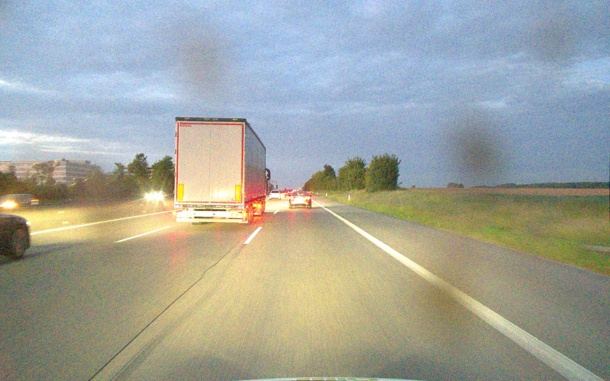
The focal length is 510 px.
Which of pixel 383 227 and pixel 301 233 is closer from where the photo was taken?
pixel 301 233

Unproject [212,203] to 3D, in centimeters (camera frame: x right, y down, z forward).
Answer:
(-330, 52, 1735)

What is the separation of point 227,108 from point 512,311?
12769mm

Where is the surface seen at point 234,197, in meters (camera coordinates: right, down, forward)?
(-2.57, 0.34, 17.41)

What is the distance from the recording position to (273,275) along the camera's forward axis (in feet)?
30.4

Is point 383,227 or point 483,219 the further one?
point 383,227

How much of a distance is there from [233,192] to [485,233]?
331 inches

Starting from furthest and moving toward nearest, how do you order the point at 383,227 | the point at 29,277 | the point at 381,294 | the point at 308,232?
the point at 383,227 → the point at 308,232 → the point at 29,277 → the point at 381,294

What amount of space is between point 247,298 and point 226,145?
426 inches

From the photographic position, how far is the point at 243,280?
8.72 metres

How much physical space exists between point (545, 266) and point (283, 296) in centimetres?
602

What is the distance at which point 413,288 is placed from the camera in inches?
320

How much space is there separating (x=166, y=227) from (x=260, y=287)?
42.2ft

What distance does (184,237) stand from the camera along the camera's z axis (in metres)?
17.3

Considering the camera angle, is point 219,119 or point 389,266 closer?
point 389,266

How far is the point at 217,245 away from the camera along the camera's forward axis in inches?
553

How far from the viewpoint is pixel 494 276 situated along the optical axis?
9.23 meters

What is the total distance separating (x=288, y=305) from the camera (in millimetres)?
6852

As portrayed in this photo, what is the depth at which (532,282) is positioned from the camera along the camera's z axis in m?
8.65

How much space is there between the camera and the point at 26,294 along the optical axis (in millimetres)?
7476

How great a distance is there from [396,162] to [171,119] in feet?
178

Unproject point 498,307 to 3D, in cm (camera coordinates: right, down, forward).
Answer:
(243, 148, 662)

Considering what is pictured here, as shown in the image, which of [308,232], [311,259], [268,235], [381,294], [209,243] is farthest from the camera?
[308,232]
